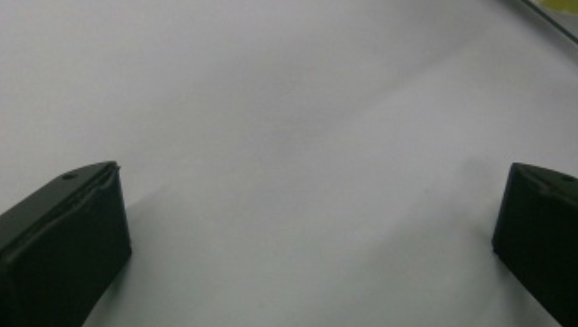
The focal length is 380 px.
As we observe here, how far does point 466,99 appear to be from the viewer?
4.57 inches

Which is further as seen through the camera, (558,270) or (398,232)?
(398,232)

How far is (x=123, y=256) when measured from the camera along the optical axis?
0.090 m

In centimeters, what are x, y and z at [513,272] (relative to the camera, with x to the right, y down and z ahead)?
(5.3, 2.6, 8.7)

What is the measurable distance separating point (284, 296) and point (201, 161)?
43mm

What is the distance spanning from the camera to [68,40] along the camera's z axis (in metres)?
0.124

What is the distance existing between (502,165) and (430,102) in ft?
0.090

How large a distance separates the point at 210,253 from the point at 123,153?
3.9 cm

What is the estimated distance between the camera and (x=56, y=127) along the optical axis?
0.110 metres

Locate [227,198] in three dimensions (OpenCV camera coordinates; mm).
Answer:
(-17, 9, 101)

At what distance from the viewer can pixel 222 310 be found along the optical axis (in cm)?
8.9

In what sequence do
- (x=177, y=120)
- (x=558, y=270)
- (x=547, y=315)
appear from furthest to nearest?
1. (x=177, y=120)
2. (x=547, y=315)
3. (x=558, y=270)

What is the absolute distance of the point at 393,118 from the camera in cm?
11.3

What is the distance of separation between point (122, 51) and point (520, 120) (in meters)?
0.126

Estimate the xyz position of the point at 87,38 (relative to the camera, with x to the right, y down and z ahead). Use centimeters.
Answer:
(-6.6, -4.1, 12.4)

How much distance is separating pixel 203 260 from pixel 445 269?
61 mm

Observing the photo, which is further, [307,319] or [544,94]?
[544,94]

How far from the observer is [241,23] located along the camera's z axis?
0.420 feet

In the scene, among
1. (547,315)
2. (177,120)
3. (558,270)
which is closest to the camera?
(558,270)

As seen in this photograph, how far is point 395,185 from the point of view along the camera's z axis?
10.3 centimetres

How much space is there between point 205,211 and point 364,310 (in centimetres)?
4.8

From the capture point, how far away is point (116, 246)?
7.9 cm
